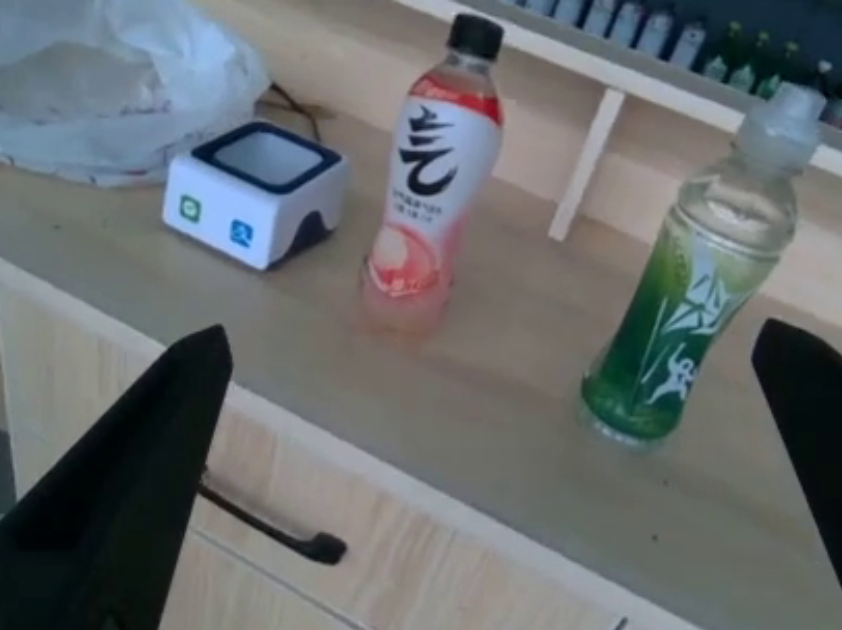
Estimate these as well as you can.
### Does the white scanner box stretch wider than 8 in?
No.

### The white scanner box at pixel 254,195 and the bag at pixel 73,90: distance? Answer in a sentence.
The direct distance between the white scanner box at pixel 254,195 and the bag at pixel 73,90 works out to 13.9 in.

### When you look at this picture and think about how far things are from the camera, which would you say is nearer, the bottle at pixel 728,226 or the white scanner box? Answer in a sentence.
Comparing the bottle at pixel 728,226 and the white scanner box, the smaller distance from the camera belongs to the bottle.

